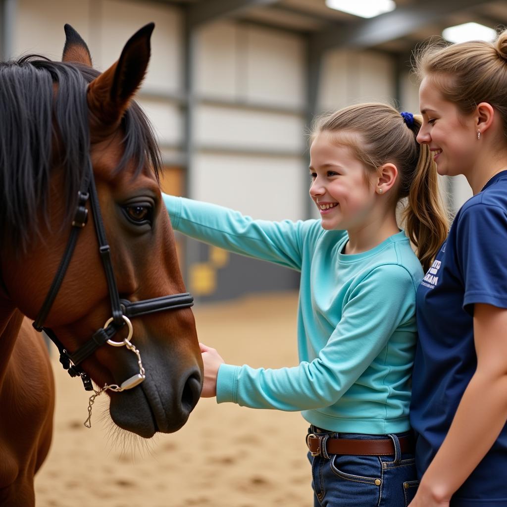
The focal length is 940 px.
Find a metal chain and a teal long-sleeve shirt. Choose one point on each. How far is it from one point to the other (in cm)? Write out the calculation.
Metal chain: pixel (114, 385), depth ≈ 156.6 cm
Teal long-sleeve shirt: pixel (328, 320), depth ≈ 176.4 cm
Difference across the image ≈ 38.3 cm
Depth difference = 176.4 − 156.6 = 19.8 cm
Straight-line distance = √(difference across the image² + depth difference²) = √(38.3² + 19.8²) = 43.1 cm
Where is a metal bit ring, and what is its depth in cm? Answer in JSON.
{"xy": [129, 332], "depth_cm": 154.6}
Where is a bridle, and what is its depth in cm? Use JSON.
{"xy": [116, 303], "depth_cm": 153.2}
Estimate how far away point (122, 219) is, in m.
1.536
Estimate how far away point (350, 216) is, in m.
1.746
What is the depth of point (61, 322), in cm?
153.8
